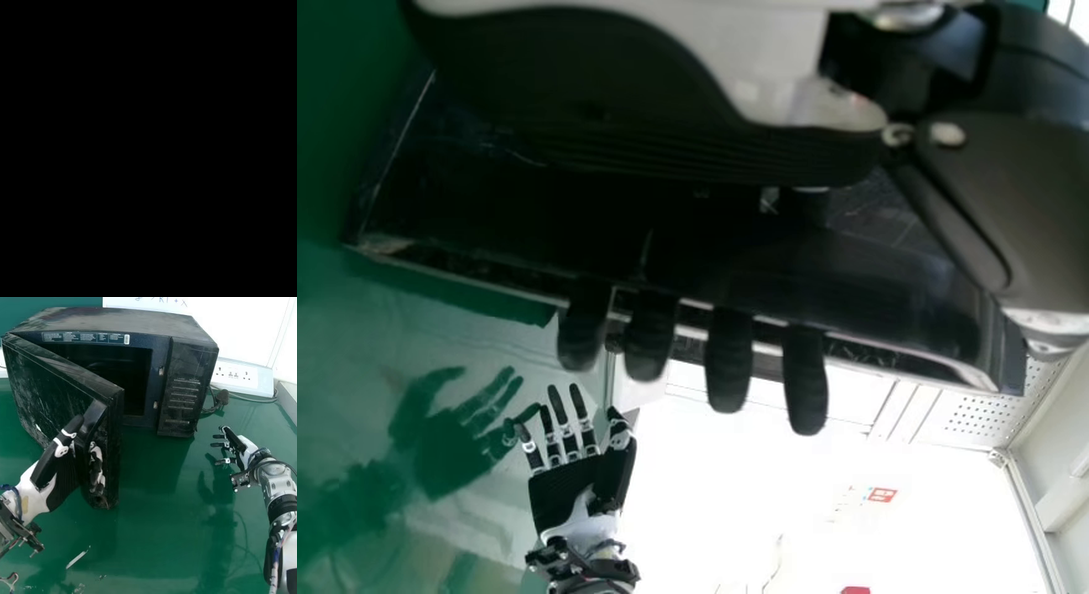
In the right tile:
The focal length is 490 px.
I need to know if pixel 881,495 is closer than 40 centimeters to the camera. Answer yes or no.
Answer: No.
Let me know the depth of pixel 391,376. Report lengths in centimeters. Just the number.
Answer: 21.7
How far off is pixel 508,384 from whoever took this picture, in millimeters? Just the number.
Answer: 379
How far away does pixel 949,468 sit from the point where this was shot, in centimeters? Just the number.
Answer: 88.9
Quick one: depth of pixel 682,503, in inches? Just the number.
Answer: 36.8
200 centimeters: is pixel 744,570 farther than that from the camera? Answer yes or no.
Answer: No.
